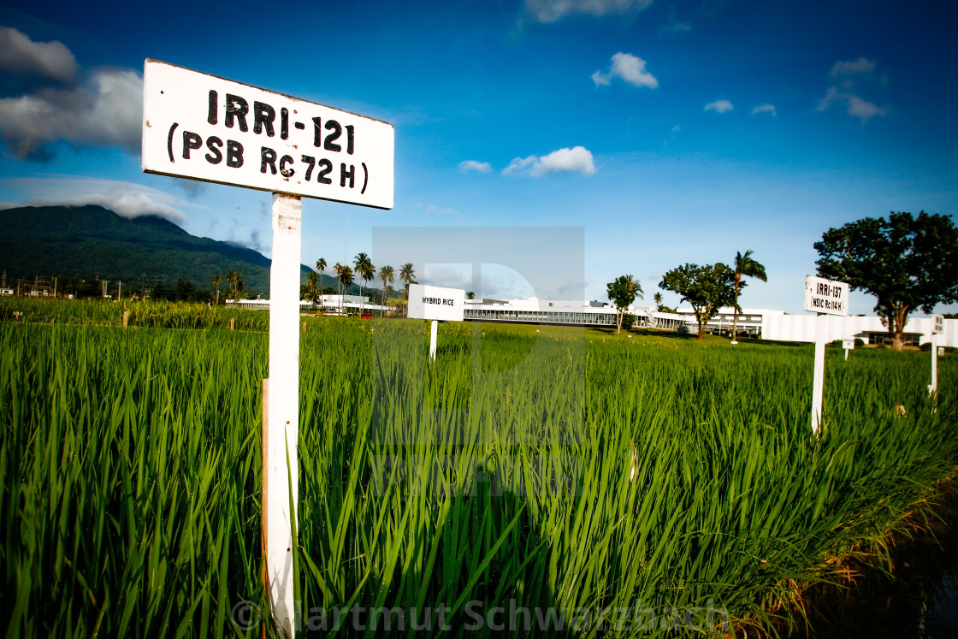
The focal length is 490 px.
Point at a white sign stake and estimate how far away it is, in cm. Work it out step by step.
Location: (822, 305)
Opposite edges: (816, 434), (826, 281)
Span in pixels = √((826 − 816)² + (434 − 281)²) = 153 px
True span ≈ 129.3 cm
Depth = focal length × true span ÷ span in pixels = 490 × 129.3 ÷ 153 = 414.1 cm
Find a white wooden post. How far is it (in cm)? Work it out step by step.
Location: (819, 375)
Opposite edges: (815, 434), (821, 316)
Span in pixels = √((821 − 815)² + (434 − 316)²) = 118 px
True span ≈ 94.5 cm
Depth = focal length × true span ÷ span in pixels = 490 × 94.5 ÷ 118 = 392.4 cm
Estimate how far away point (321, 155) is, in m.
2.006
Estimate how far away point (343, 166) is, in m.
2.050
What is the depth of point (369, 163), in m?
2.088
